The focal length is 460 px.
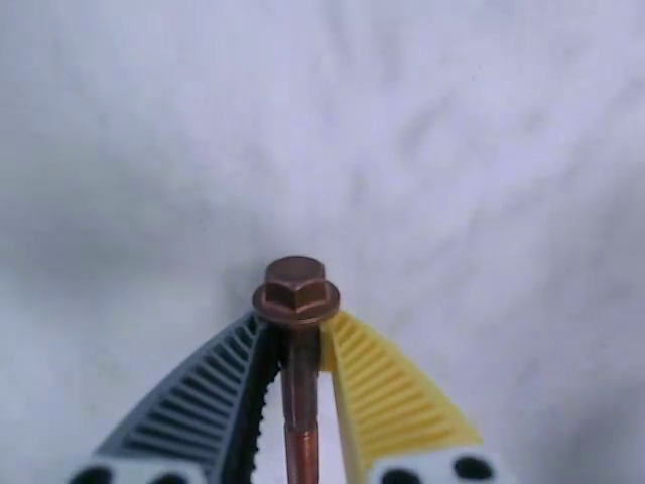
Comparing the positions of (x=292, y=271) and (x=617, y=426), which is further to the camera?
(x=617, y=426)

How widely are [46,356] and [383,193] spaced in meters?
0.113

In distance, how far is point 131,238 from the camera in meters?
0.120

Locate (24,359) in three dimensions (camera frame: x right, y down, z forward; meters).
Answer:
(-0.089, 0.038, 0.141)

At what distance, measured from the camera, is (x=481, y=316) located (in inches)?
5.23

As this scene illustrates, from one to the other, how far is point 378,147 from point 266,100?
2.8 cm

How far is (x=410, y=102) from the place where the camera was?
4.06 inches

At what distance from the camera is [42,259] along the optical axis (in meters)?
0.123

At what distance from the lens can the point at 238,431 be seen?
8.4 cm

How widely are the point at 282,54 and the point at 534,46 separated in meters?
0.054

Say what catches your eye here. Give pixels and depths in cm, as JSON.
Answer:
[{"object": "copper bolt", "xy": [297, 334], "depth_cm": 11.3}]

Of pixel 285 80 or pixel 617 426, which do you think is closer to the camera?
pixel 285 80

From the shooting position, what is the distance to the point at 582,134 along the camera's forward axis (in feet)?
0.351

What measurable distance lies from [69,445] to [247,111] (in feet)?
0.444

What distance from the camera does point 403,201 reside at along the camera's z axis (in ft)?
0.377

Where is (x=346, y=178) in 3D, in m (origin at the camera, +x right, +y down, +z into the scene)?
(0.008, -0.014, 0.112)

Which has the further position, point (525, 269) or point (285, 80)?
point (525, 269)

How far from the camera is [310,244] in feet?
0.397
